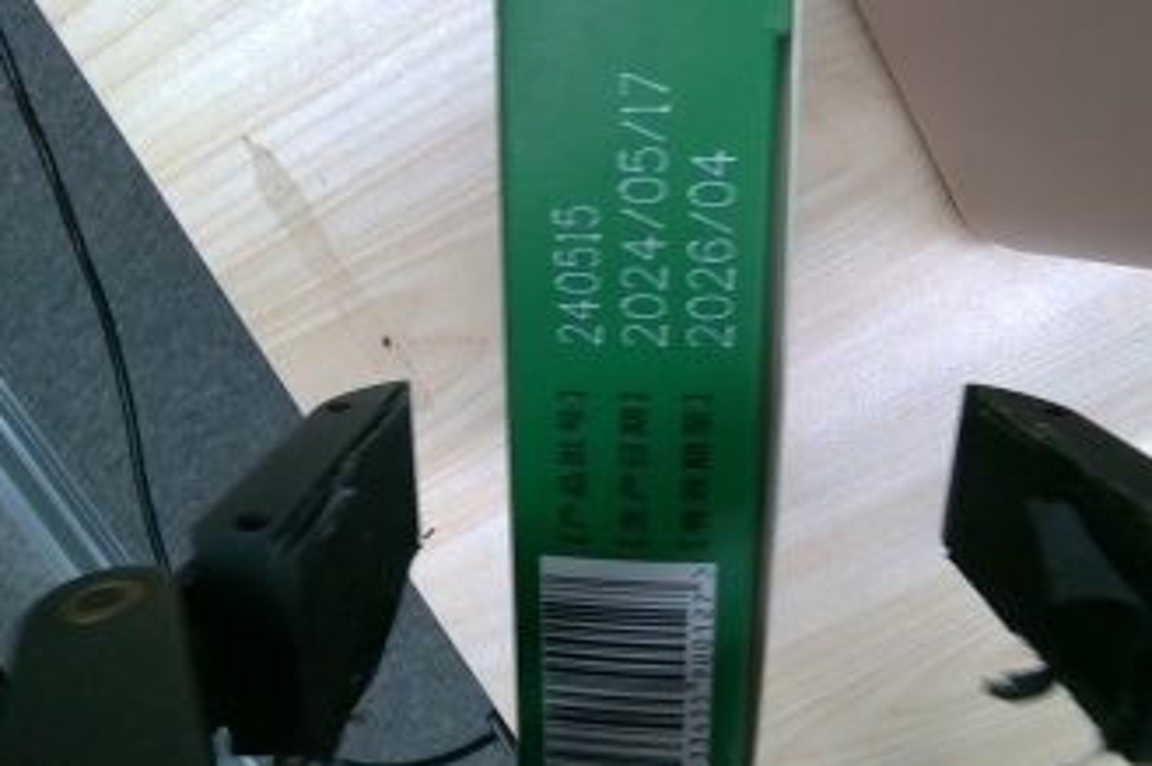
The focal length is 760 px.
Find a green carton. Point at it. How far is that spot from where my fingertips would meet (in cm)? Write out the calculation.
Where the fingertips would meet: pixel (680, 442), depth ≈ 11.4 cm
Green carton: pixel (646, 393), depth ≈ 8.0 cm
Forward = object depth − fingertip depth = 8.0 − 11.4 = -3.4 cm
Right of the fingertips ≈ -0.6 cm
Down from the fingertips ≈ -0.7 cm
Straight-line distance = √(forward² + right² + down²) = √((-3.4)² + (-0.6)² + (-0.7)²) = 3.5 cm
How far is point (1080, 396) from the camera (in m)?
0.222
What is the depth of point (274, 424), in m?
0.896
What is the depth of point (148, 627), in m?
0.061
